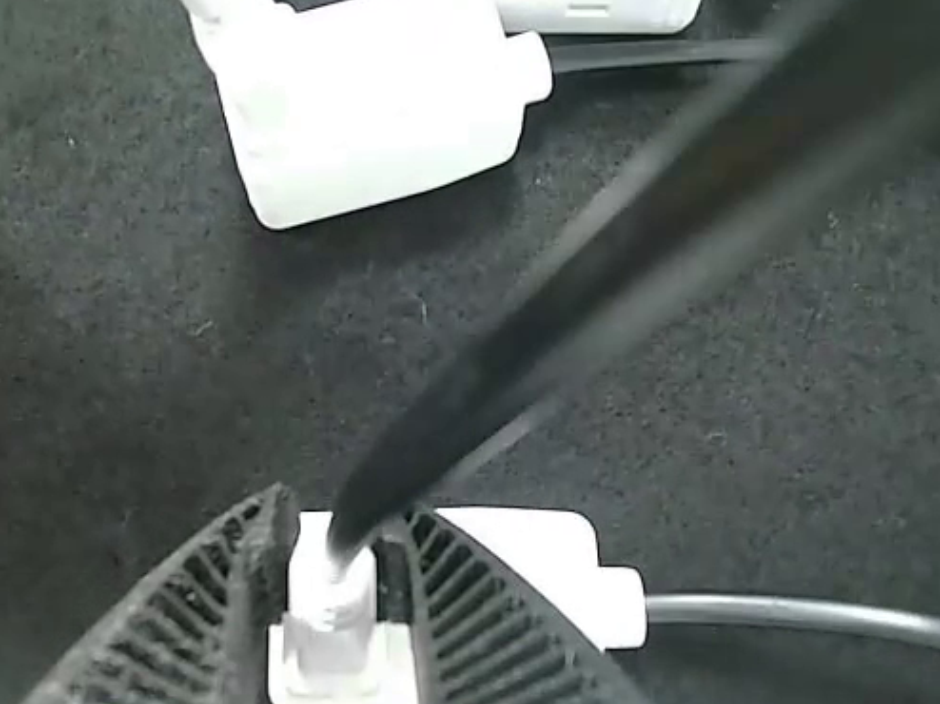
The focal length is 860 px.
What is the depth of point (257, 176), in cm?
14.1
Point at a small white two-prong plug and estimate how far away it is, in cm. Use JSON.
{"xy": [335, 621], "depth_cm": 11.5}
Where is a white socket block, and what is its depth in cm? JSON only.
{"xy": [531, 545], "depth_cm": 13.3}
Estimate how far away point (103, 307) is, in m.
0.15
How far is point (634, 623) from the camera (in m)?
0.13
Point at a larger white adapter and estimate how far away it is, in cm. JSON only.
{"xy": [372, 107], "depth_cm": 13.9}
